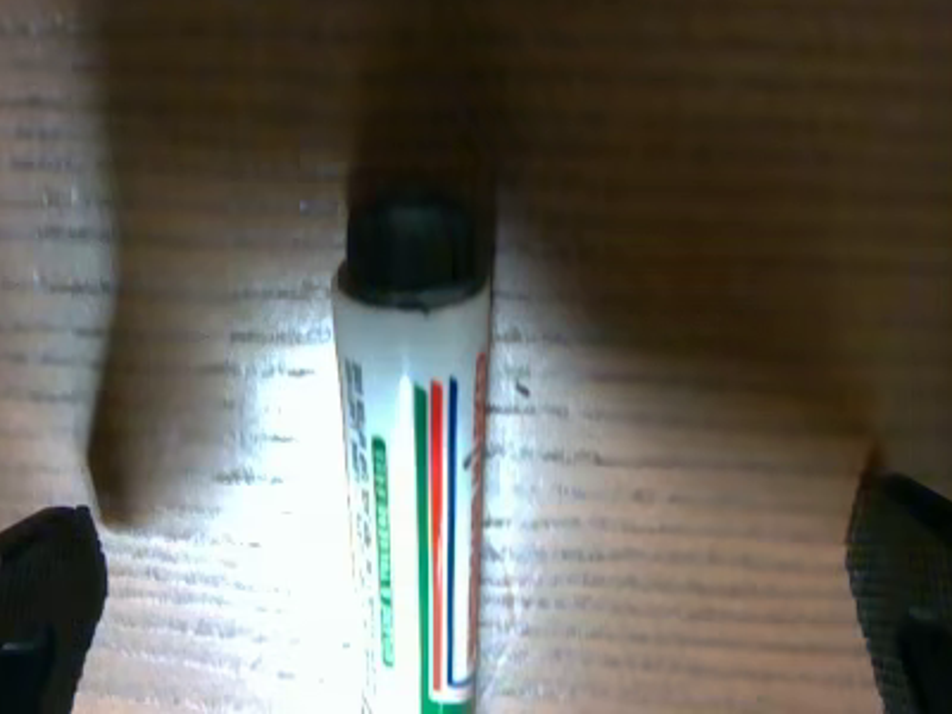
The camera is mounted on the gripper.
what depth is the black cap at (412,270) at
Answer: Around 76 millimetres.
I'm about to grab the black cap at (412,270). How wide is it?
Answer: My estimate is 14 millimetres.
